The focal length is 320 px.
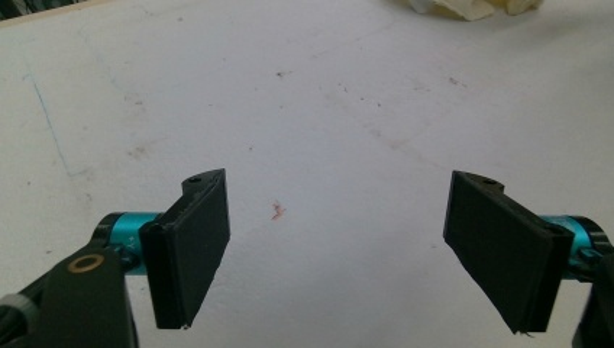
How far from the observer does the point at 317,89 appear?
0.837ft

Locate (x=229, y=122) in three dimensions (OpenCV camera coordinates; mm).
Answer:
(-57, -38, 230)

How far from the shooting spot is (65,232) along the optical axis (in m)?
0.17

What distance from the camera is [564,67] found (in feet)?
0.91

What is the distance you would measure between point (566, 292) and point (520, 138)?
0.11 m

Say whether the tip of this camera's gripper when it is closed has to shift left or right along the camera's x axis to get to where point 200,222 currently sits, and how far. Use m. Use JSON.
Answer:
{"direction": "left", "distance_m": 0.038}

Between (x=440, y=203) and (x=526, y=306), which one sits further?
(x=440, y=203)

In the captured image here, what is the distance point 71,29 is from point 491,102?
407mm

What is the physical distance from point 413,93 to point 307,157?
110 mm

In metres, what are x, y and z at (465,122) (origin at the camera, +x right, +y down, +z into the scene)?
(0.116, -0.038, 0.229)

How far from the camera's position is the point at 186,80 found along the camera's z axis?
264mm

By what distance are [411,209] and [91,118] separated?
0.24m

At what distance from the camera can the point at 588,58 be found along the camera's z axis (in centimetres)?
28.5

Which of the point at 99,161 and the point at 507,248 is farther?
the point at 99,161

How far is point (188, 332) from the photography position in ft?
0.46

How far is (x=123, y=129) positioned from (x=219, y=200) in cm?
17.2

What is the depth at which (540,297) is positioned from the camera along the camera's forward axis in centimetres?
6.8

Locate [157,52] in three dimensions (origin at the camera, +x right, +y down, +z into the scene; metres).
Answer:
(-0.140, -0.113, 0.292)

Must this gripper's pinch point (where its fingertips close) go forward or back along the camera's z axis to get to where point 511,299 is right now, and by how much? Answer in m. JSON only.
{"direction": "back", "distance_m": 0.040}

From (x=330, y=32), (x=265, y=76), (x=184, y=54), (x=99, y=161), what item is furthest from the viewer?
(x=330, y=32)

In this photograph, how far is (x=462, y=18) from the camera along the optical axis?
336 millimetres

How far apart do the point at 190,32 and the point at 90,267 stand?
311mm

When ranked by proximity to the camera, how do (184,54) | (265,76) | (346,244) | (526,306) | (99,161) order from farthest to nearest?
1. (184,54)
2. (265,76)
3. (99,161)
4. (346,244)
5. (526,306)

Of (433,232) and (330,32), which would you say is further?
(330,32)

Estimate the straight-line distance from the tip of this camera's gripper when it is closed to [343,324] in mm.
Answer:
68

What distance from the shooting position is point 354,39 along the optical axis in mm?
307

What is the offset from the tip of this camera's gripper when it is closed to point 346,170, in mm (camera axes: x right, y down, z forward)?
(16, -10, 87)
